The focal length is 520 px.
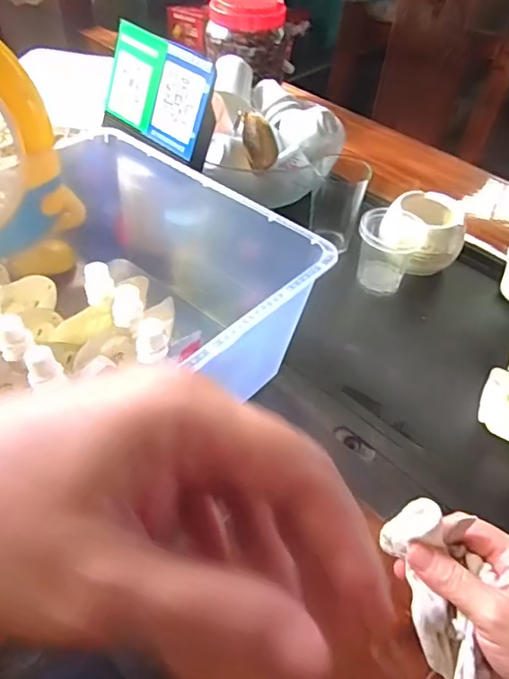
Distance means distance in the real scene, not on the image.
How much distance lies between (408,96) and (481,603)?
1.24m

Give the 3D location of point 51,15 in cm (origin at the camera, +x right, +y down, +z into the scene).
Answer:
(-52.1, -83.1, 132.1)

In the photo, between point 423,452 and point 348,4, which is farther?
point 348,4

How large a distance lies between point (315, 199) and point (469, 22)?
32.46 inches

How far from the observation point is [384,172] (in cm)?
79.4

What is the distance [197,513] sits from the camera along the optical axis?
134 millimetres

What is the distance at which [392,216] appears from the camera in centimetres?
62.8

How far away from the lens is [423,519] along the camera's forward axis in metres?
0.34

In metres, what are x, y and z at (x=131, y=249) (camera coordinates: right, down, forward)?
(-0.147, -0.108, 0.617)

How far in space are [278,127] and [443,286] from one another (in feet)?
1.00

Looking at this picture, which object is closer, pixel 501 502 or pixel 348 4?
pixel 501 502

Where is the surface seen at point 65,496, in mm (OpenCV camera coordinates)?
(-43, 35, 117)

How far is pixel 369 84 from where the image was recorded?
1.28 metres

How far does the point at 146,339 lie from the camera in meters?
0.33

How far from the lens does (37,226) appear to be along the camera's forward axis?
54.2 cm

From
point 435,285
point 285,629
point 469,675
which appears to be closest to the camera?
point 285,629

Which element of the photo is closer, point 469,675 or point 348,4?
point 469,675

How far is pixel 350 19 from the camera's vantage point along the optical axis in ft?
3.91

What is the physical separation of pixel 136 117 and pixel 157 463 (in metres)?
0.52

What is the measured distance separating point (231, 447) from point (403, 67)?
1.33 m

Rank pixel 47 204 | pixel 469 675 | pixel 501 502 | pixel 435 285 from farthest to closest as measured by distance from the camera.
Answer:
pixel 435 285 → pixel 47 204 → pixel 501 502 → pixel 469 675

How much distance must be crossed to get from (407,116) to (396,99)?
0.05 meters

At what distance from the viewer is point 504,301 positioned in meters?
0.64
